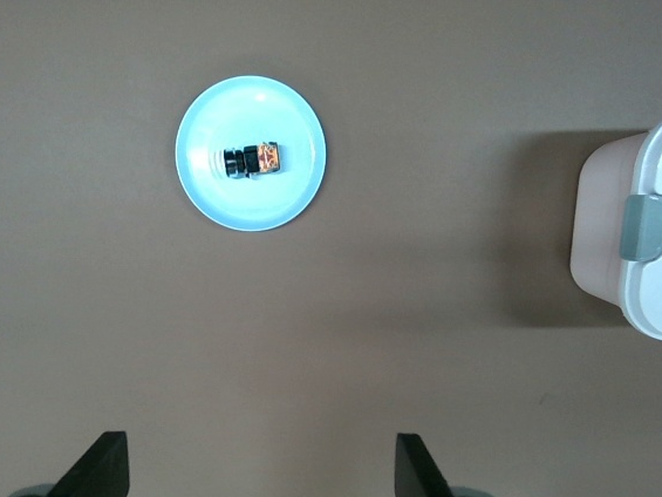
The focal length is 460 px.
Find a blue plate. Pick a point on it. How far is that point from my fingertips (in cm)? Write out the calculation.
Where the fingertips would meet: pixel (262, 458), depth ~ 16.4 cm
Blue plate: pixel (241, 111), depth ~ 56.2 cm
Forward = object depth - fingertip depth = 56.2 - 16.4 = 39.8 cm
Right of the fingertips ~ -5.0 cm
Down from the fingertips ~ -27.8 cm
Straight-line distance = sqrt(forward**2 + right**2 + down**2) = sqrt(39.8**2 + (-5.0)**2 + (-27.8)**2) = 48.8 cm
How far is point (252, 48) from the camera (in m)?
0.554
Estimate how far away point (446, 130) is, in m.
0.573
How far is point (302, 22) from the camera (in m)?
0.549
